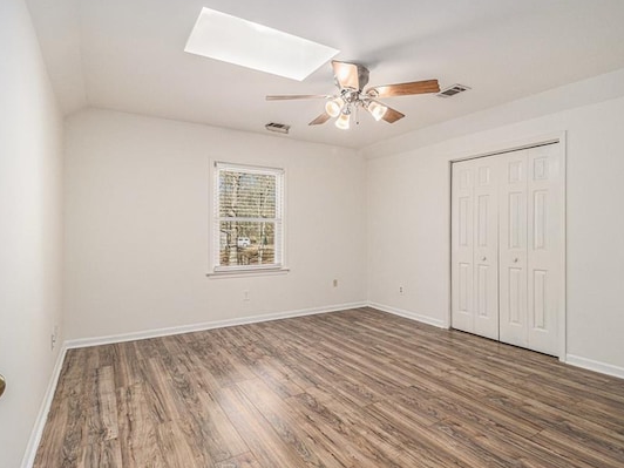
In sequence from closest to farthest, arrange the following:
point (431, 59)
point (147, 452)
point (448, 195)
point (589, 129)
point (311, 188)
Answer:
1. point (147, 452)
2. point (431, 59)
3. point (589, 129)
4. point (448, 195)
5. point (311, 188)

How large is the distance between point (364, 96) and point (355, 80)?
0.98 feet

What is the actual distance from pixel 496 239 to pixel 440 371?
1807 mm

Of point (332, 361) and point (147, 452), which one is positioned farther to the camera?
point (332, 361)

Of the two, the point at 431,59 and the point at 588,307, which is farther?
the point at 588,307

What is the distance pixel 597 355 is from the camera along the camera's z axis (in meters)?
3.23

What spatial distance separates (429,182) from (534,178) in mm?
1383

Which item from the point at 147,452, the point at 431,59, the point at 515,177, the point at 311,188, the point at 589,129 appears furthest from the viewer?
the point at 311,188

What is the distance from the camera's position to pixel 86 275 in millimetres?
4035

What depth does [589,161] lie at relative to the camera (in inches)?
129

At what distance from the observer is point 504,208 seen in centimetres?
406

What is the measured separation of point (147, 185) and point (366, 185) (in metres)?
3.39

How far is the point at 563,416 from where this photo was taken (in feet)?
7.89

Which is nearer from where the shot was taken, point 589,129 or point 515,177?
point 589,129

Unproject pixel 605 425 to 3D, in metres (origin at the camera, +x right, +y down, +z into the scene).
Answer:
(1.94, 1.26, 2.30)

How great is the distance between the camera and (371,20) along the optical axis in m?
2.28

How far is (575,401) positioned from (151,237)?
14.6 ft

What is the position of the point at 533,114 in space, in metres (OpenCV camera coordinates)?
(2.31, -1.25, 3.62)

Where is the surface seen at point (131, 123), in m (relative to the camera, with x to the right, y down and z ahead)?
(-2.10, -1.30, 4.25)

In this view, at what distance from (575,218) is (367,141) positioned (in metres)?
2.93

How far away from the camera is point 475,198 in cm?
439

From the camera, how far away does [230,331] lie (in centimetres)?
459

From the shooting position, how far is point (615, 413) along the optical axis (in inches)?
96.5
